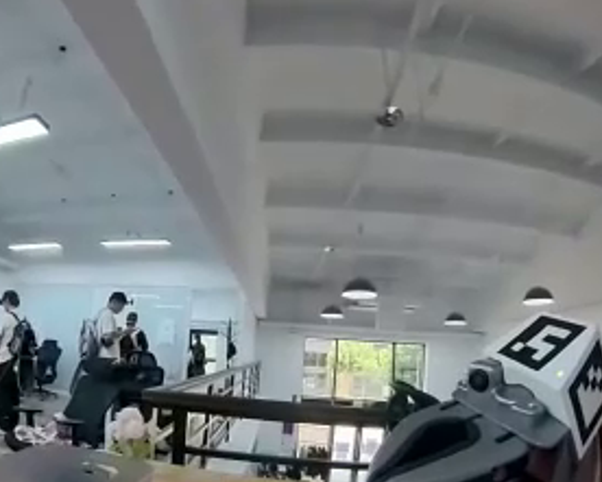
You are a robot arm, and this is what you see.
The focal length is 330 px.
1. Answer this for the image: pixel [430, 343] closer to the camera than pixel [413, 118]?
no
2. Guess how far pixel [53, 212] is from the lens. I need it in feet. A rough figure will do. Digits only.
16
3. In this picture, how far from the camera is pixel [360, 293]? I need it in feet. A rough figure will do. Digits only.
16
